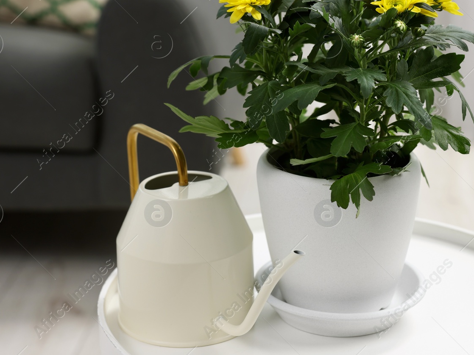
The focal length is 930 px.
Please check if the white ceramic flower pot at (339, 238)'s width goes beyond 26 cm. No
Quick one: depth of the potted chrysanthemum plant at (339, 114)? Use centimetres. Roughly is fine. That's 101 cm.
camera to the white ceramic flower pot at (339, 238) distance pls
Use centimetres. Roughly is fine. Roughly 96 cm.
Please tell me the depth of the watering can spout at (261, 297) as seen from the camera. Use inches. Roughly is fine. Somewhere near 39 in.
